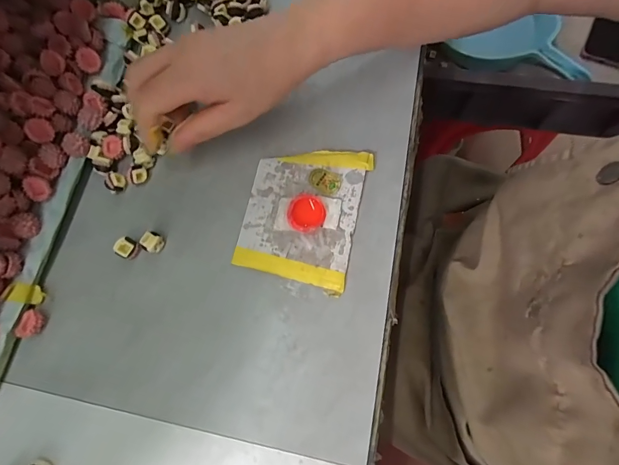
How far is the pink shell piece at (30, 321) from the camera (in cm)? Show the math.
Opposite edges: (38, 309), (22, 338)
Physical size ≈ 2.6 cm
Size in pixels = √((38 - 22)² + (338 - 309)²) = 33 px
Focal length ≈ 340 px
Distance = focal length × physical size / size in pixels = 340 × 2.6 / 33 = 26.8 cm
